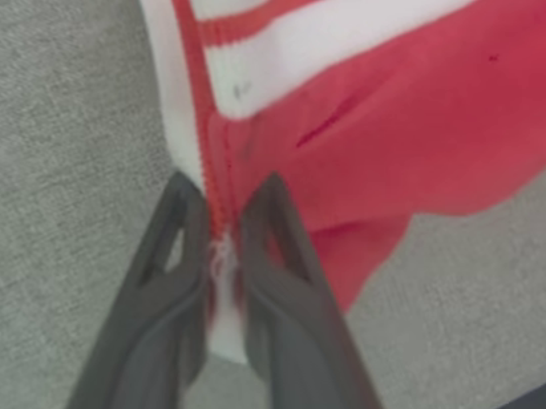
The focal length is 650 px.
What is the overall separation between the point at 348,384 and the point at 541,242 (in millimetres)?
137

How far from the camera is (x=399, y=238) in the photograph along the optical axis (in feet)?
0.562

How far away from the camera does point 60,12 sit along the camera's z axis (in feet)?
0.491

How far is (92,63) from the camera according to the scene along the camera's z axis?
153 mm

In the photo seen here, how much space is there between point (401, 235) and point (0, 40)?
111 millimetres

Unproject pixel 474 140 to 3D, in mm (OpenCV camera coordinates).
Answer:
(48, -15, 154)

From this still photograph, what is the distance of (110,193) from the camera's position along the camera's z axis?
0.158 m

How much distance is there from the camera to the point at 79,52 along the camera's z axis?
0.152 metres

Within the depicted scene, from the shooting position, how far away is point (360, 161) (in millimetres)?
146

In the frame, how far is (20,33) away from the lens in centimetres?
14.8

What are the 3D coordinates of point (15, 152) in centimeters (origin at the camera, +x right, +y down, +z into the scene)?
(-6.1, -1.3, 15.2)

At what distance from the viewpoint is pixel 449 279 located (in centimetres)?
18.3

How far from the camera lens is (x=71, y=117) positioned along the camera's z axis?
153mm

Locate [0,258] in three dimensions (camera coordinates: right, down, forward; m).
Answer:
(-0.065, 0.013, 0.155)

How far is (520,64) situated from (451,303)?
0.069 metres
